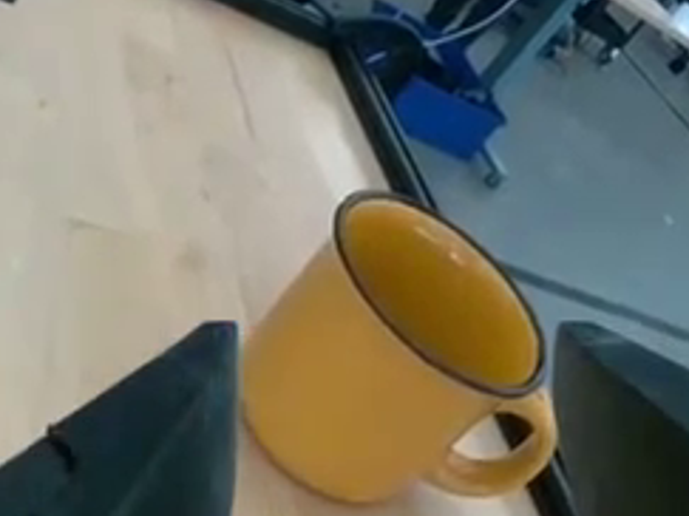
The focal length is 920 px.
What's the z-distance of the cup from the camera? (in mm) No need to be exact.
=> approx. 350 mm
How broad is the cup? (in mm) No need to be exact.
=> approx. 138 mm
